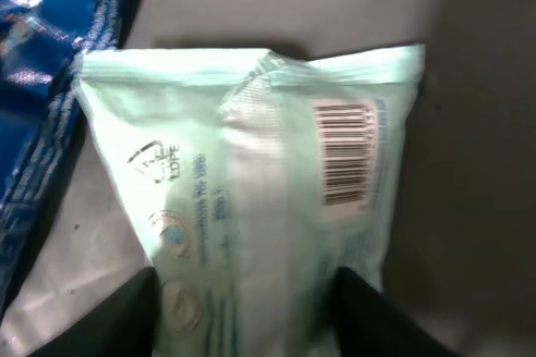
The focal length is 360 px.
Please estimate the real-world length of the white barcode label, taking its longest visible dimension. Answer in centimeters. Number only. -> 2.7
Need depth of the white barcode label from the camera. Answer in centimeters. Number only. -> 8.3
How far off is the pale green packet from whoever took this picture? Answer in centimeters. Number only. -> 8.1
